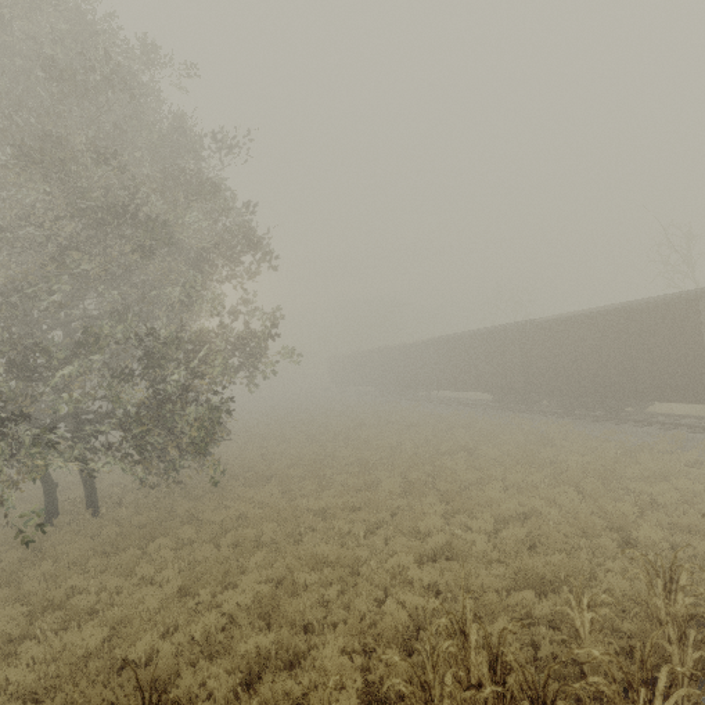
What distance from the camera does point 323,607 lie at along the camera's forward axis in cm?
841

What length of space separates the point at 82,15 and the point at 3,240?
303 inches

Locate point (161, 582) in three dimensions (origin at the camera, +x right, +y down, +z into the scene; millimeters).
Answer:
(-4305, 5176, 9498)

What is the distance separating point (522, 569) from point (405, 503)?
198 inches

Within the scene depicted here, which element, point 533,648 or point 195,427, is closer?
point 533,648

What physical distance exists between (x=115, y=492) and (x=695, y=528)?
19.2 metres

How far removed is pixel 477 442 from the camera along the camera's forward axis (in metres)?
20.8

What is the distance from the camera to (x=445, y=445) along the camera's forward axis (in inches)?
771

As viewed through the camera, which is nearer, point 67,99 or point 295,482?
point 67,99

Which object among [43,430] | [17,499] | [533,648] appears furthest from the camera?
[17,499]

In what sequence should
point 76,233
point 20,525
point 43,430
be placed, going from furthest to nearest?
point 20,525 → point 76,233 → point 43,430

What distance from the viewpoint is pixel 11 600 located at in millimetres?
9048

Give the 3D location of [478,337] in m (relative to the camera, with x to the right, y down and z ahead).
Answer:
(7.40, -0.84, 27.10)

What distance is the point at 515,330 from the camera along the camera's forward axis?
24.0 metres

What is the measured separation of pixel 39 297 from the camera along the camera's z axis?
11758mm

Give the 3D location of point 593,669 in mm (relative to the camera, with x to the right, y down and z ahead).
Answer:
(3155, 4201, 5988)

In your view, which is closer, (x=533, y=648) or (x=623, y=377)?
(x=533, y=648)

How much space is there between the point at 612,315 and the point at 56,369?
20011 millimetres

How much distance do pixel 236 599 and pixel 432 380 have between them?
2632 centimetres

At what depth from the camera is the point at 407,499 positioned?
13.2 meters

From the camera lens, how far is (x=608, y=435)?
59.7ft

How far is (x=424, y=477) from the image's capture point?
15.2 m
